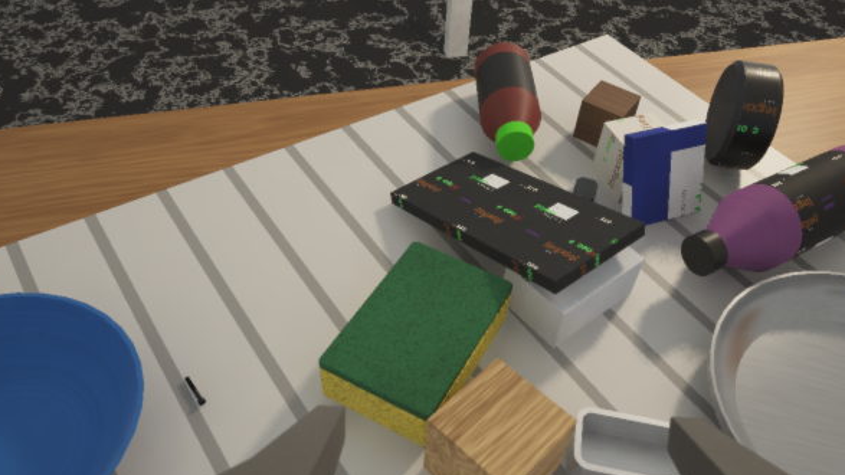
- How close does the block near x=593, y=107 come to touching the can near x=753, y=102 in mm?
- ~63 mm
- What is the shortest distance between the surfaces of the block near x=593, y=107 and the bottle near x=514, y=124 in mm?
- ~34 mm
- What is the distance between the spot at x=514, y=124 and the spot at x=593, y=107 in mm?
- ~78 mm
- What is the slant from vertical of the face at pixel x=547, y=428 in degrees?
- ~90°
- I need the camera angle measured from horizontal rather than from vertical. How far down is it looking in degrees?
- ~46°
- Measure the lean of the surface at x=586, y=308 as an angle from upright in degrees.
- ~1°
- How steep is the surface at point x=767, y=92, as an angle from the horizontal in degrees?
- ~29°
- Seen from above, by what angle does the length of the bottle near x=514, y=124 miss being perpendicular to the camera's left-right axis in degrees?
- ~4°
